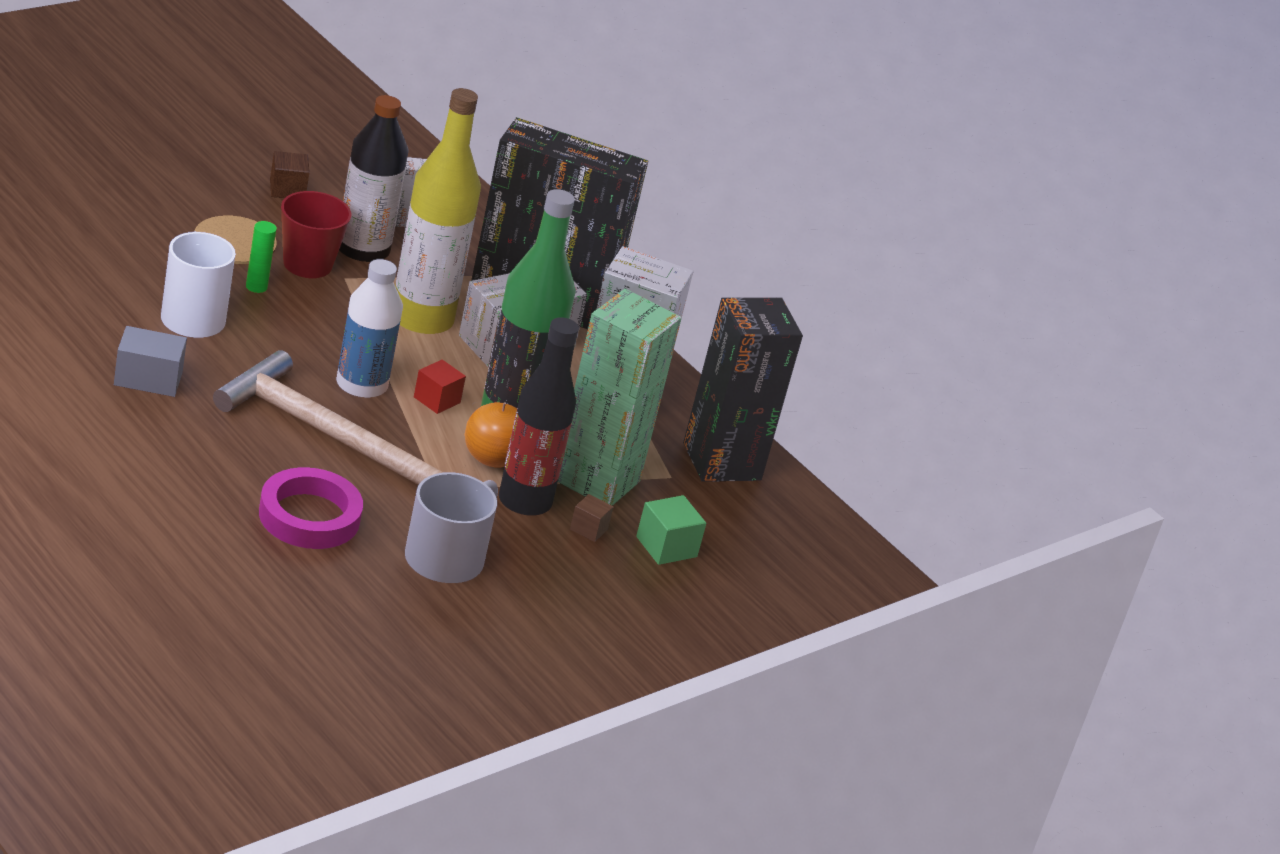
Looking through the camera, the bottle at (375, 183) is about 3.3 m away.
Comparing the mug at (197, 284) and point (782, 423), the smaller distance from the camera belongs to the mug at (197, 284).
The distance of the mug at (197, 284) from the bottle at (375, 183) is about 0.3 m.
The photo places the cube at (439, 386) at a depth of 3.2 m.
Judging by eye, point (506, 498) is 3.1 m from the camera.
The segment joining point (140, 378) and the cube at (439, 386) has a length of 0.3 m.
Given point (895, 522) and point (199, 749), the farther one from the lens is point (895, 522).
